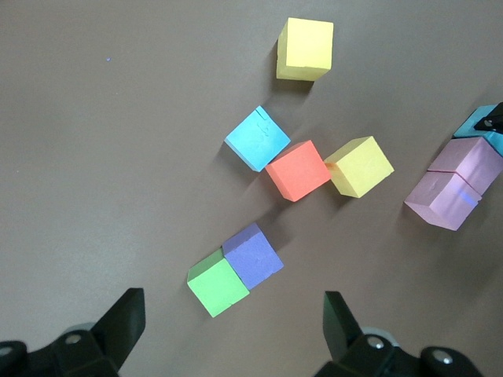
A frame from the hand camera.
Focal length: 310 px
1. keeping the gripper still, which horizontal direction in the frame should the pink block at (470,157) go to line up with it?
left
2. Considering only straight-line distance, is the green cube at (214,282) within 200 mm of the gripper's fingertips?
no
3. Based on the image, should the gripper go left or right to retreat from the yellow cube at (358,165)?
left
